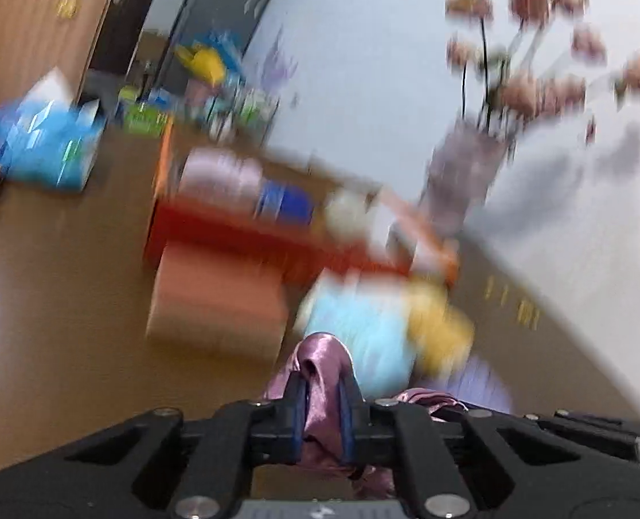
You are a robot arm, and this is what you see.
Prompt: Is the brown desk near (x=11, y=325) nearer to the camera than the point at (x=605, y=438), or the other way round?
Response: Pretty sure it's the point at (x=605, y=438).

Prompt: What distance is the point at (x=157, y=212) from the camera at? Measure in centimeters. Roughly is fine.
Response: It's about 32 cm away.

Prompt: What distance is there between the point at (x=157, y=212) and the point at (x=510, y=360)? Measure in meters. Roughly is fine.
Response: I'd say 0.43 m.

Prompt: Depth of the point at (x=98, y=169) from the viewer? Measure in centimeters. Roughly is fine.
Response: Looks like 45 cm.

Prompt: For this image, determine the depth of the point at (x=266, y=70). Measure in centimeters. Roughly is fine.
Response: Somewhere near 236 cm.

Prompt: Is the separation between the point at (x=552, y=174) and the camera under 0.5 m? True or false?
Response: False

